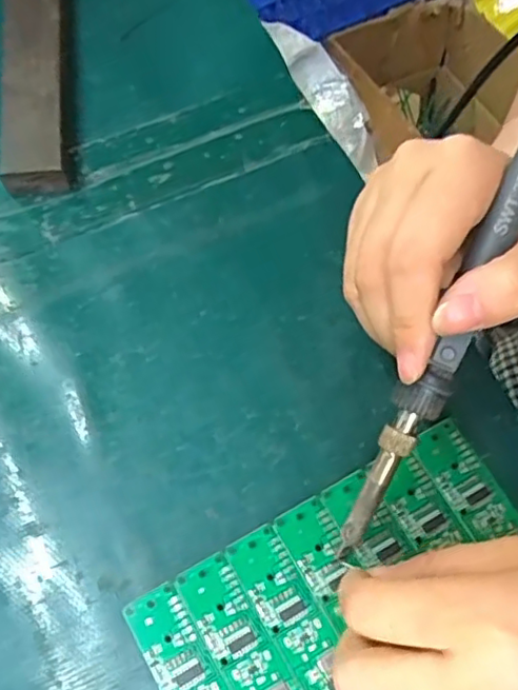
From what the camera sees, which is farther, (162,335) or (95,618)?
(162,335)

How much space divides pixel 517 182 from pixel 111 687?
0.751 feet

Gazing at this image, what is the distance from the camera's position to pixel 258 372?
0.28 meters

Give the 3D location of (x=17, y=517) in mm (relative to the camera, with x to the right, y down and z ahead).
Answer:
(-98, 72, 253)

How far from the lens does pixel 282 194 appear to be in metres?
0.33

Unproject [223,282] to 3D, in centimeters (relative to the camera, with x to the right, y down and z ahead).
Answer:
(-1.6, -2.6, 30.6)

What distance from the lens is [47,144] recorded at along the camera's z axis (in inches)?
12.63

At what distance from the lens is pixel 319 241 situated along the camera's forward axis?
0.32m

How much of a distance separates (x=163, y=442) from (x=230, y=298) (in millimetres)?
76

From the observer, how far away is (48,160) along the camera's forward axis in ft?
1.04

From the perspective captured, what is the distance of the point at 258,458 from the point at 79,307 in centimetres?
10.9

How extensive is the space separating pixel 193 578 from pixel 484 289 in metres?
0.15

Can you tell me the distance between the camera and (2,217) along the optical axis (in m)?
0.32

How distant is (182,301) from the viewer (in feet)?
0.98

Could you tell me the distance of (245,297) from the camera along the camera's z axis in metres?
0.30

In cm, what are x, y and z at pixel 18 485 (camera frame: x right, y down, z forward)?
(-9.9, 6.0, 25.9)

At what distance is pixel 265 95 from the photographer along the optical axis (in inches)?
14.11

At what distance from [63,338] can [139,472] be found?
0.237ft

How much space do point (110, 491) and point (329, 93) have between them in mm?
783

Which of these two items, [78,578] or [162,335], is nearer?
[78,578]
